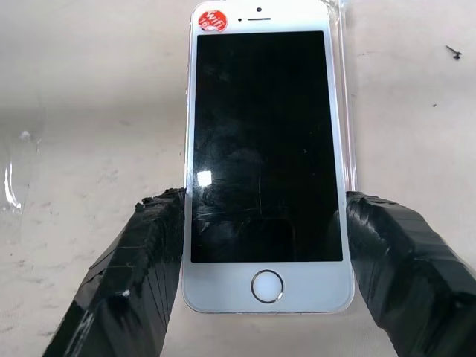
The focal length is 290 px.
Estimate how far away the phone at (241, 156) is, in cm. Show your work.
True size ≈ 5.5 cm
Edges: (186, 156), (341, 156)
Size in the image = 341 − 186 = 155 px
Distance from the camera = focal length × true size ÷ size in the image = 290 × 5.5 ÷ 155 = 10.3 cm
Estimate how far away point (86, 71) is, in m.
0.127
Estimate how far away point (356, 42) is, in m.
0.129
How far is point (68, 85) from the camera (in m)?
0.126
